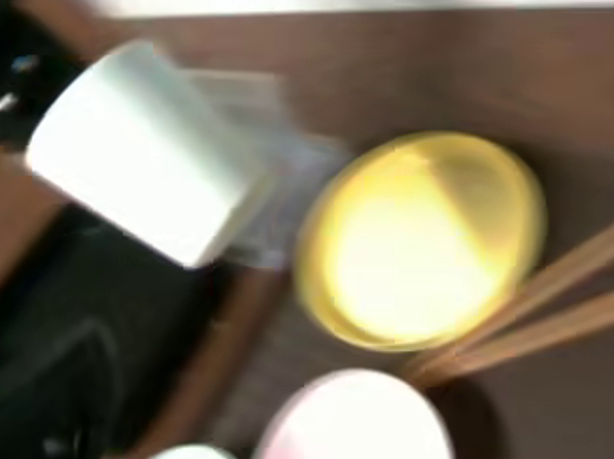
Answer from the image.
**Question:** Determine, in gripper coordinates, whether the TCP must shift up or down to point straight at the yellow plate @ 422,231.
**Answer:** Down.

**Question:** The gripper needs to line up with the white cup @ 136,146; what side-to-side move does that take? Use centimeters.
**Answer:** Left by 10.2 centimeters.

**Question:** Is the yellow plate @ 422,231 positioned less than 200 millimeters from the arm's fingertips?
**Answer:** No.

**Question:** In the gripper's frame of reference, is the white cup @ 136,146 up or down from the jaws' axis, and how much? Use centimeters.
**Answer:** Down by 2.9 centimeters.

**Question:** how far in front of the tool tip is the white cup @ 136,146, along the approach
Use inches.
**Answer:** Approximately 6.0 inches.

